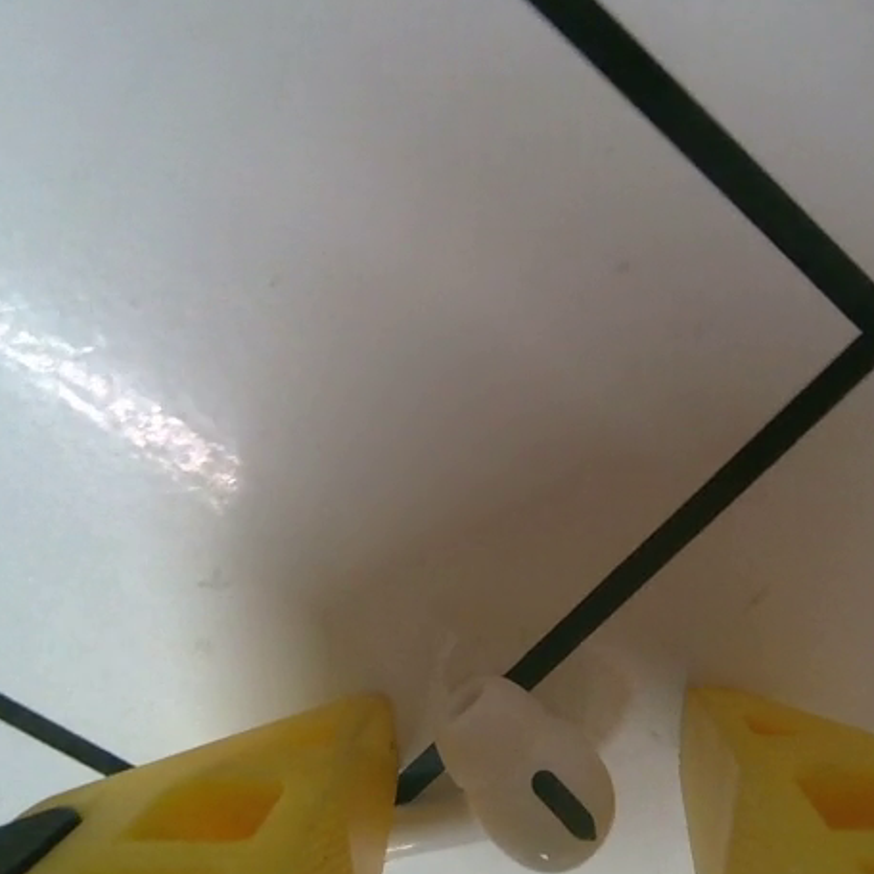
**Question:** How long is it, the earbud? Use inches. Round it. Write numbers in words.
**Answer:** One inch.

